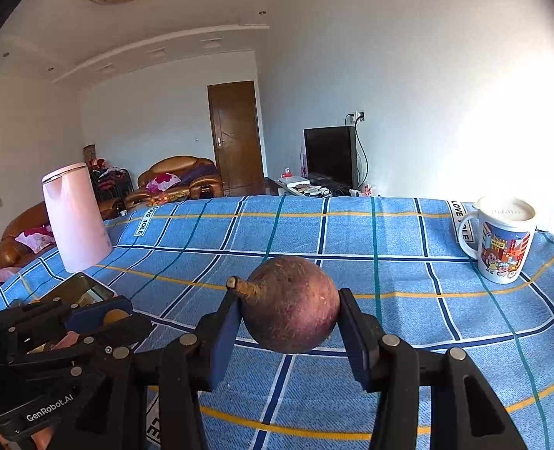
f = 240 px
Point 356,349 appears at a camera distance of 7.4 centimetres.
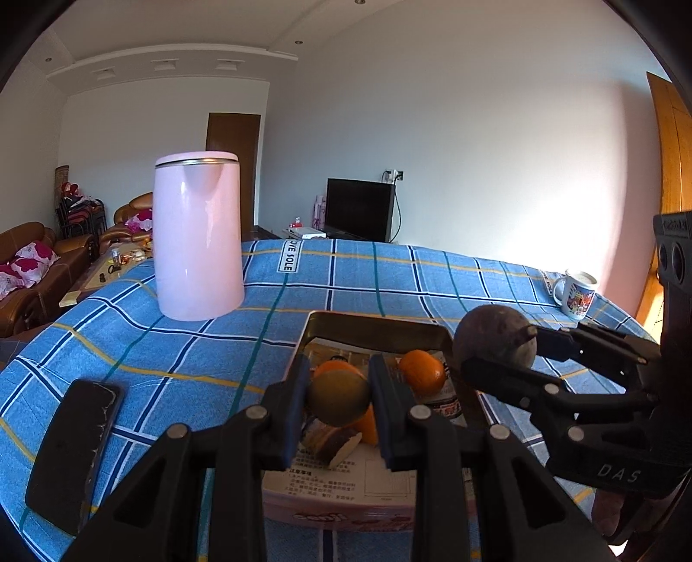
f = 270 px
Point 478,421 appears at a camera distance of 19.2 centimetres.
